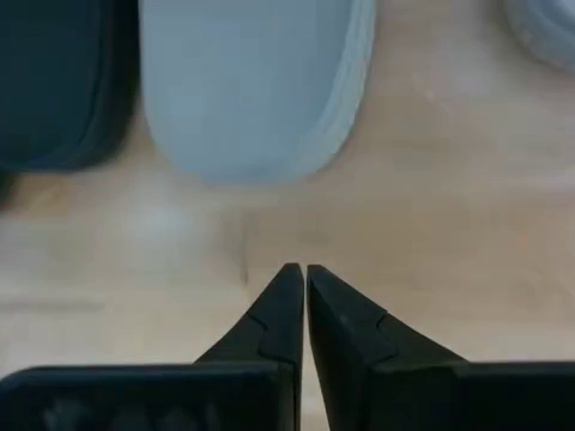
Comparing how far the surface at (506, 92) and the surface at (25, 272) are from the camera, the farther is the surface at (25, 272).
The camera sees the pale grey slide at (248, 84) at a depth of 13.2 centimeters.
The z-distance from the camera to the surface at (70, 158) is 15.5 centimeters.
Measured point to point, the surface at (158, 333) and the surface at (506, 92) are 18.0 centimeters apart.
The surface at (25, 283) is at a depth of 21.5 centimeters.
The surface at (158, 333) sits 19.1 centimeters from the camera.
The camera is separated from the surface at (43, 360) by 22.0 centimeters.
